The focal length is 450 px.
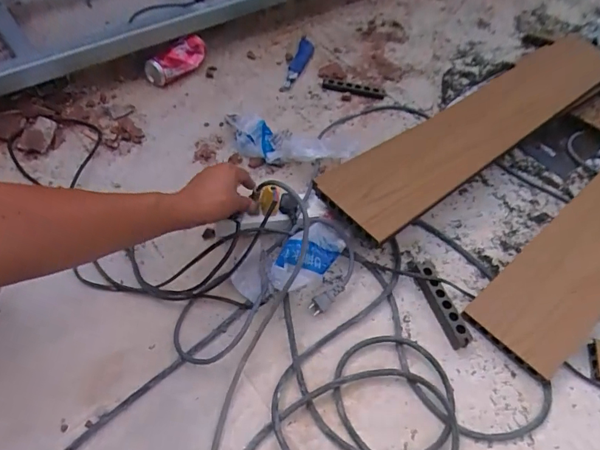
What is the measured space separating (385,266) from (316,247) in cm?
13.3

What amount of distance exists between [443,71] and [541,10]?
17.63 inches

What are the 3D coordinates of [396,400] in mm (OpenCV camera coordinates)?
(130, 236, 605)

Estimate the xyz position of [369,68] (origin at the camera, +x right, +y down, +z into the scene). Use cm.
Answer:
(16.2, -36.1, 103.6)

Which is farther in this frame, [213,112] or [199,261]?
[213,112]

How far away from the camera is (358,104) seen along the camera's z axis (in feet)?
3.20

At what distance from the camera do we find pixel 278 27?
1.10 meters

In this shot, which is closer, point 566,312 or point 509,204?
point 566,312

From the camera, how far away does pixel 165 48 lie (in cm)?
94.8

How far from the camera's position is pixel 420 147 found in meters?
0.77

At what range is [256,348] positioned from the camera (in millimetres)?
632

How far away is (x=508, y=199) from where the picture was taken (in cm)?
83.3

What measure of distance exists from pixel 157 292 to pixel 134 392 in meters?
0.14

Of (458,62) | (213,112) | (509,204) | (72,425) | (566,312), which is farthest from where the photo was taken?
(458,62)

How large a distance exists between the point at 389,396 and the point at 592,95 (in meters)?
0.78

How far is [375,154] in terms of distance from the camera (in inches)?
31.17

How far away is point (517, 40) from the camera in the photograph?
3.754 ft

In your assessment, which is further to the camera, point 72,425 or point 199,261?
point 199,261

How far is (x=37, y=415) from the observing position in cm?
56.7

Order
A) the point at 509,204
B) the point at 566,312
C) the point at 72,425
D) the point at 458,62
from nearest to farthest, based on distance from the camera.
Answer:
the point at 72,425
the point at 566,312
the point at 509,204
the point at 458,62

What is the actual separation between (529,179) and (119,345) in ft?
2.56

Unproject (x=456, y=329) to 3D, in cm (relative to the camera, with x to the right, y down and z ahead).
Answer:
(22.3, 15.0, 64.1)

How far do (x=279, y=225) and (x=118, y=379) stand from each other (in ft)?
1.05
